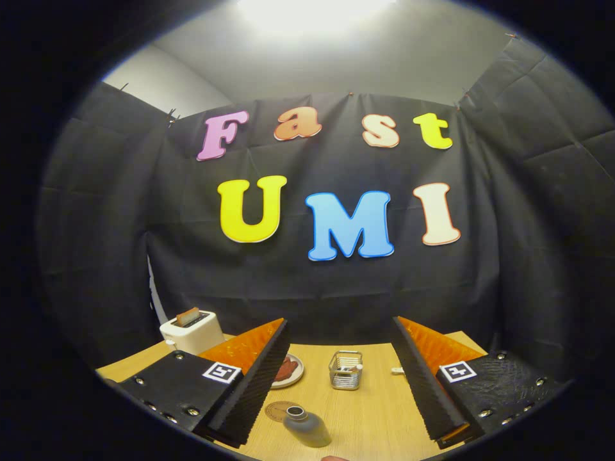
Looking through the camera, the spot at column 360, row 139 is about 81.5 centimeters away.
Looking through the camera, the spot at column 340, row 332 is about 71.6 centimeters away.
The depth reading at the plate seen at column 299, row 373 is 40.7 centimeters.
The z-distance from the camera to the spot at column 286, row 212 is 80.7 centimeters.
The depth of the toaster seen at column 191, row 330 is 45.5 centimeters.
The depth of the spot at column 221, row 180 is 86.6 centimeters.
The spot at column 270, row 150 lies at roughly 85.7 centimeters from the camera.
